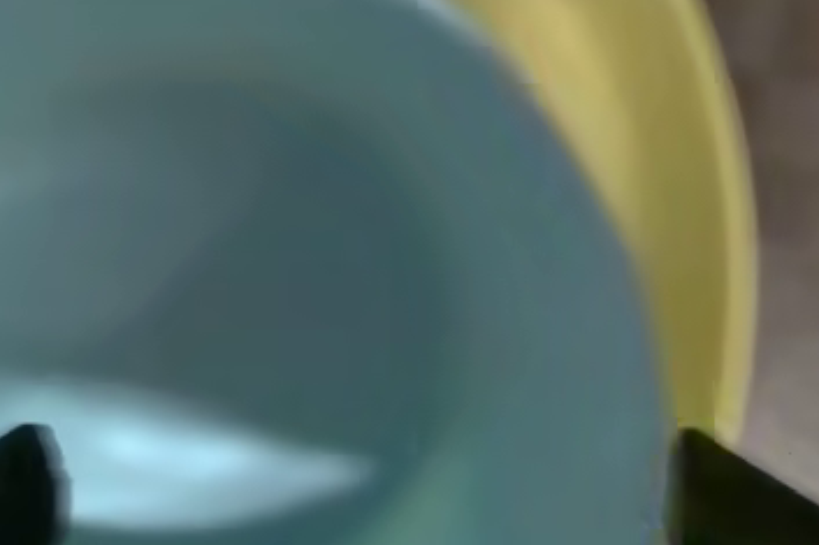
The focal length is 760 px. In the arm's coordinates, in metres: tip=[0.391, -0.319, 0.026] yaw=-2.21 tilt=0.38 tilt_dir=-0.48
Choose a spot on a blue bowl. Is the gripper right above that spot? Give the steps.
Blue bowl: pixel (66, 251)
Where the gripper would land: (353, 403)
Error right in the image ≈ -0.045 m
Error up in the image ≈ 0.024 m
Image right, in the arm's axes = (cos(yaw), sin(yaw)) = (cos(-2.21), sin(-2.21)) = (-0.597, -0.803)
Image up, in the arm's axes = (-sin(yaw), cos(yaw)) = (0.803, -0.597)
Move = error right × image right + error up × image up = -0.045 × (-0.597, -0.803) + 0.024 × (0.803, -0.597) = (0.046, 0.022) m
Goal = tip + move = (0.391, -0.319) + (0.046, 0.022) = (0.437, -0.297) m
Length of the move = √(0.046² + 0.022²) = 0.051 m
Lined up (within 0.02 m)? 0.051 ≥ 0.02, so no
